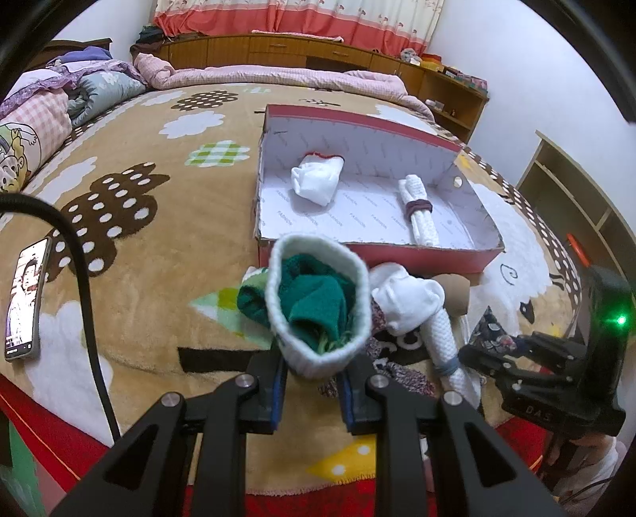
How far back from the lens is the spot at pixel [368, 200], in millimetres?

285 millimetres

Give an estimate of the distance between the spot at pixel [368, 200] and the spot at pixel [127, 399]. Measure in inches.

12.8 inches

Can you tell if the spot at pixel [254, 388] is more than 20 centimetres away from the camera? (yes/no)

no

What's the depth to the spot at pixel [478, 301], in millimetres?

228 millimetres

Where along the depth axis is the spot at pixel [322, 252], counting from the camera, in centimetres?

9.3 centimetres

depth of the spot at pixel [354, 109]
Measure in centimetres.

64.8 centimetres

